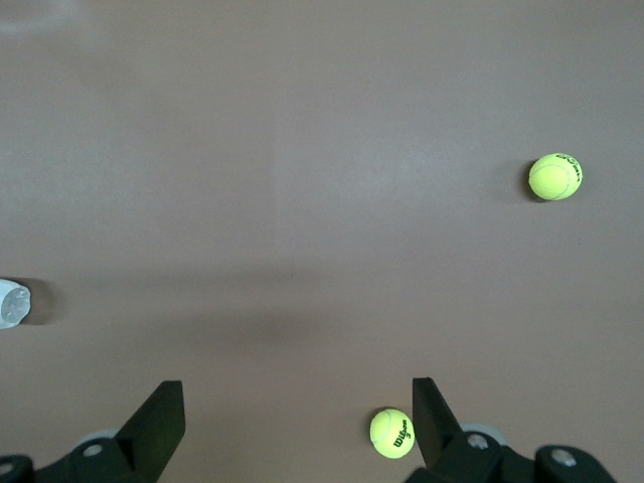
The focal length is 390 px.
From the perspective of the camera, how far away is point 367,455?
2.079 ft

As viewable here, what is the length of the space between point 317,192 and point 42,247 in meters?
0.449

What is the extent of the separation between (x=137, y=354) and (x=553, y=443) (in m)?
0.690

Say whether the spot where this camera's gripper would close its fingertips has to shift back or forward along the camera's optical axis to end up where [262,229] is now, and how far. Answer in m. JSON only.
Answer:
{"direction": "forward", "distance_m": 0.442}

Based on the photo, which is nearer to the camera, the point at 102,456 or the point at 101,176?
the point at 102,456

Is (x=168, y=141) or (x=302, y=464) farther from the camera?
(x=302, y=464)

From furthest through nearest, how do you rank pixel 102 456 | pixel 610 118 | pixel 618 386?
pixel 618 386 → pixel 610 118 → pixel 102 456

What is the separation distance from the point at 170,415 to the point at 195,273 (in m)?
0.498

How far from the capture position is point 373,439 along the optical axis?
22.93 inches

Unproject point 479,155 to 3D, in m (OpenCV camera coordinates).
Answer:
(0.234, -0.132, 0.586)

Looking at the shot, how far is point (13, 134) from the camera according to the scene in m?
0.602

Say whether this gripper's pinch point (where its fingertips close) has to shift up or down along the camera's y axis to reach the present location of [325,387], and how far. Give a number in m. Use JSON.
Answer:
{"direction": "down", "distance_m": 0.173}

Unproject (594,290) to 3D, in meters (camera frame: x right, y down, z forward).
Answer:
(0.419, 0.073, 0.599)

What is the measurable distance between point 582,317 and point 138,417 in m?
0.670

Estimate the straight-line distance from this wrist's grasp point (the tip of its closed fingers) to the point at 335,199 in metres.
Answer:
0.453

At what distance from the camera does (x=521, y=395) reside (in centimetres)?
61.8

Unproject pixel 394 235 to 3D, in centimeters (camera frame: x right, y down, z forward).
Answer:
(10.8, -1.1, 60.1)

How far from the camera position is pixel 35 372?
25.08 inches

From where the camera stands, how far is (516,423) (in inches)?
24.50

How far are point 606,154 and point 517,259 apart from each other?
0.663 ft

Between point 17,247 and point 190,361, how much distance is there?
0.333 m

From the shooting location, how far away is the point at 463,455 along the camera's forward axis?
0.325ft

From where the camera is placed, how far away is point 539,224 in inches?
23.34

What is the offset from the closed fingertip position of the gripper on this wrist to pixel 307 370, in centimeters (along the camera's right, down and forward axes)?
(-1.7, 14.5, 46.0)

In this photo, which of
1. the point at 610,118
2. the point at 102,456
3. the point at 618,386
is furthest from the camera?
the point at 618,386

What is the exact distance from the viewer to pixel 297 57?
1.902 feet
